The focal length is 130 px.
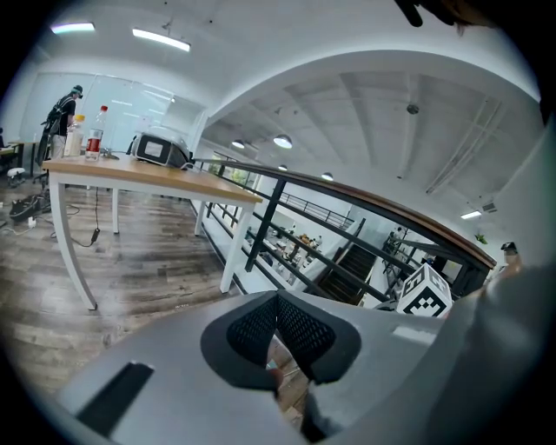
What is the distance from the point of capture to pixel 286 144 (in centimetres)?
328.1

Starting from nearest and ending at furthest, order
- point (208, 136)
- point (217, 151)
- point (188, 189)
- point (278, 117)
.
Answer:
point (188, 189), point (278, 117), point (208, 136), point (217, 151)

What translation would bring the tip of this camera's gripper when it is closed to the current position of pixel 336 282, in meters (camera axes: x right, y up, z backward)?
(2.184, -2.110, -4.365)

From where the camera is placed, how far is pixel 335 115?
119.29 inches

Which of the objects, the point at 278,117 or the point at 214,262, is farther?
the point at 278,117

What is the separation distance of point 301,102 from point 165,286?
15.701 ft

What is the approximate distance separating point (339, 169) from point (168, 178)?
6.955 meters

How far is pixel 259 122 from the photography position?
4532mm

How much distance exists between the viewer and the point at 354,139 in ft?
12.517

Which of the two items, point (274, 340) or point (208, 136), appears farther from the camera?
point (208, 136)

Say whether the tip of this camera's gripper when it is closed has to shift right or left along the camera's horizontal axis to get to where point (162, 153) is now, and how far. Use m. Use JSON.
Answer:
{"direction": "left", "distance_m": 0.727}

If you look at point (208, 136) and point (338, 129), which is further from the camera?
point (208, 136)

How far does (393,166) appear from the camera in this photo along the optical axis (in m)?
4.073

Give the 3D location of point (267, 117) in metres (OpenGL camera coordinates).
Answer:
(-0.401, 3.958, -4.110)

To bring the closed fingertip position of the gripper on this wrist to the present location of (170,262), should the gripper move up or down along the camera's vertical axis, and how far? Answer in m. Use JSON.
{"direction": "down", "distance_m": 0.276}

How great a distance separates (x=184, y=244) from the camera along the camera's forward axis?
48.35 inches

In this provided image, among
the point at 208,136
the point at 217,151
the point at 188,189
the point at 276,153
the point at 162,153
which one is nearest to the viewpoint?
the point at 188,189

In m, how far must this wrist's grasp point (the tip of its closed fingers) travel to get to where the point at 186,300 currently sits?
0.971

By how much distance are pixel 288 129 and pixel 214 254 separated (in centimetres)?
540.9

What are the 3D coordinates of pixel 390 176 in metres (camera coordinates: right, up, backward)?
(4.916, 2.116, -4.554)

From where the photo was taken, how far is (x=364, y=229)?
601.0 cm

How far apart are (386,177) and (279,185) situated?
6.294 metres

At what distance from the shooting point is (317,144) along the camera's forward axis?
16.828 ft

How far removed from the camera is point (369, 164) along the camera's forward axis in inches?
193.84

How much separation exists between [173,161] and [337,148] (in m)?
5.944

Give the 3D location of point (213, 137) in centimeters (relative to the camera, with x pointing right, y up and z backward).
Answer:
(-293.3, 393.4, -501.3)

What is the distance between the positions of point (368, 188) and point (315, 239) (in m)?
3.637
